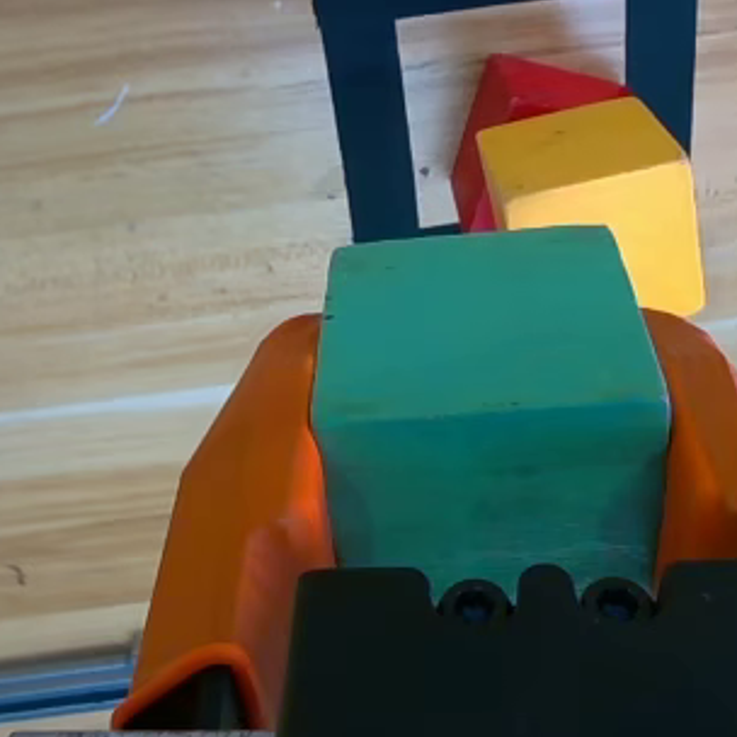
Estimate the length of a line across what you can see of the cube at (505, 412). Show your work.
Actual span ≈ 4.2 cm
Edge pixels: (313, 422), (669, 404)
Span in pixels = √((669 − 313)² + (422 − 404)²) = 356 px
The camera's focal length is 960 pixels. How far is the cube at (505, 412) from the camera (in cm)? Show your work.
Distance from the camera = focal length × actual span / span in pixels = 960 × 4.2 / 356 = 11.3 cm
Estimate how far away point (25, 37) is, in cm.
24.9
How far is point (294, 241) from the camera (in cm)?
28.4
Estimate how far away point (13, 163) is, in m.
0.265
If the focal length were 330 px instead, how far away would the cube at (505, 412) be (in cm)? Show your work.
Distance from the camera = focal length × actual span / span in pixels = 330 × 4.2 / 356 = 3.9 cm
